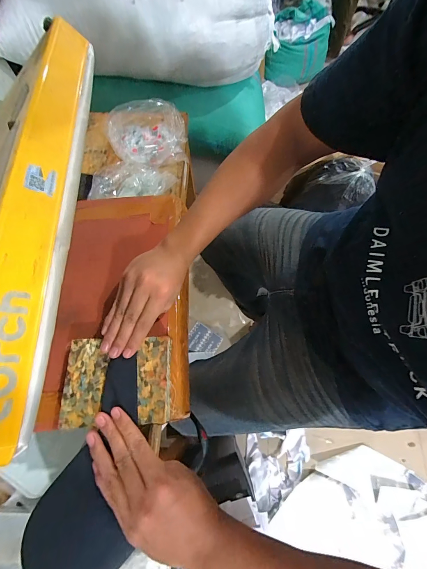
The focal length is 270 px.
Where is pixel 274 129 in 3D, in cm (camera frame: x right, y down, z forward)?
(8.7, -22.3, 36.4)

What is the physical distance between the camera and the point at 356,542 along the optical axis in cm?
102.5

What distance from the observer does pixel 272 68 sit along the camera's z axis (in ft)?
5.059

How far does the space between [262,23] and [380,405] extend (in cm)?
108.4

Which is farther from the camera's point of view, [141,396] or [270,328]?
[270,328]

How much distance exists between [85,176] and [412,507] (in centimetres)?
154.4

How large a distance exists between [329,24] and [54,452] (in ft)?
7.610

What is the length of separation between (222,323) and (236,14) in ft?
3.729

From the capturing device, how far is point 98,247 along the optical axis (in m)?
0.473

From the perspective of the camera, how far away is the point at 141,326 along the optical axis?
36.5cm

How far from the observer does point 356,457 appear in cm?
110.3

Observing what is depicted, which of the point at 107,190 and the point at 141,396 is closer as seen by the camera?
the point at 141,396

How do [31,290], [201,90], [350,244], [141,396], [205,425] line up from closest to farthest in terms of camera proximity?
[31,290], [141,396], [350,244], [205,425], [201,90]

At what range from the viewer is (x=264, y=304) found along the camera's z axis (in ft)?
2.921

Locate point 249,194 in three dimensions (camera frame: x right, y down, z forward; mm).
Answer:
(54, -137, 395)

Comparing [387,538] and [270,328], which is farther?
[387,538]

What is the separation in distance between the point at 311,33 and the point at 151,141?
5.233 ft

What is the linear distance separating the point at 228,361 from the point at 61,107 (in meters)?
0.489

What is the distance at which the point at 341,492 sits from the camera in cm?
108.3

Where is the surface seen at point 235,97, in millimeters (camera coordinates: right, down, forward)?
(87, -760, 1021)

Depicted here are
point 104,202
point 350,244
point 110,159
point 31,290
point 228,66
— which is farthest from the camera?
point 228,66

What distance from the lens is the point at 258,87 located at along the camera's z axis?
1.058 metres

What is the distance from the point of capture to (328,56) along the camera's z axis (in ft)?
5.691
